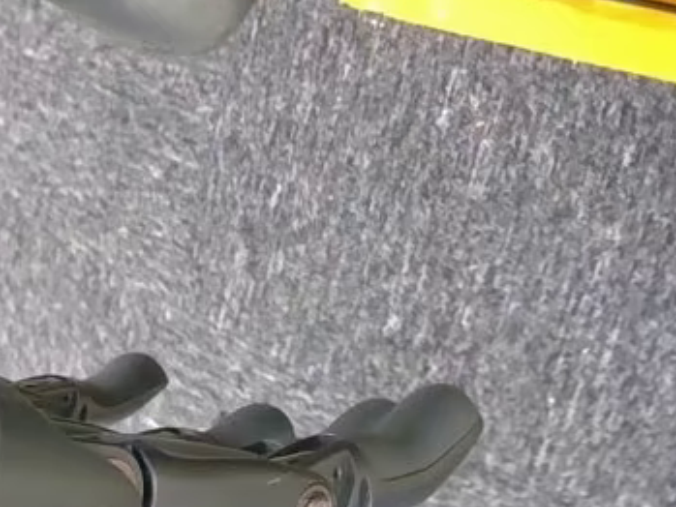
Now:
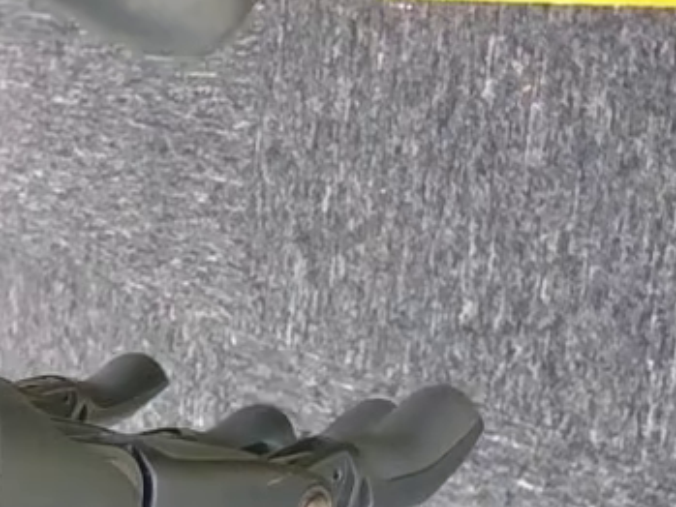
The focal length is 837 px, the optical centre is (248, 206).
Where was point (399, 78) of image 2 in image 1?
[362, 92]
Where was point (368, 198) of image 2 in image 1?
[315, 202]
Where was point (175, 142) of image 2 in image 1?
[137, 114]
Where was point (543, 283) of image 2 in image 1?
[465, 310]
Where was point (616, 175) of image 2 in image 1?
[549, 221]
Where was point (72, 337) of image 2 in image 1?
[12, 286]
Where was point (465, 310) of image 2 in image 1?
[390, 323]
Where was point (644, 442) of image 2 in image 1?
[533, 471]
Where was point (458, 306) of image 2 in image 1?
[383, 318]
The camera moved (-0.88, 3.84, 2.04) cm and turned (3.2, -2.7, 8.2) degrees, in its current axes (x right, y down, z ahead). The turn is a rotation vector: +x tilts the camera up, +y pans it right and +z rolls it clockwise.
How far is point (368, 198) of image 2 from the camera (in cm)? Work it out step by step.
In image 1: (315, 202)
Lens distortion: small
With the camera's turn undone = (315, 202) rotated by (-3.2, 2.7, -8.2) degrees = (357, 236)
Disparity in y = 236 - 198 = 38 px
Pixels from centre = 236 - 206 = 30 px
Depth = (focal length × move down - pixels from centre × move ahead) / disparity = (837 × 3.84 - 30 × 2.04) / 38 = (3214.08 - 61.2) / 38 = 3152.88 / 38 = 83.0 cm
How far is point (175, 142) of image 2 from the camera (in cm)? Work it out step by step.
In image 1: (137, 114)
Lens distortion: small
With the camera's turn undone = (137, 114) rotated by (-3.2, 2.7, -8.2) degrees = (169, 175)
Disparity in y = 175 - 142 = 33 px
Pixels from centre = 175 - 206 = -31 px
Depth = (focal length × move down - pixels from centre × move ahead) / disparity = (837 × 3.84 - (-31) × 2.04) / 33 = (3214.08 - (-63.24)) / 33 = 3277.32 / 33 = 99.3 cm
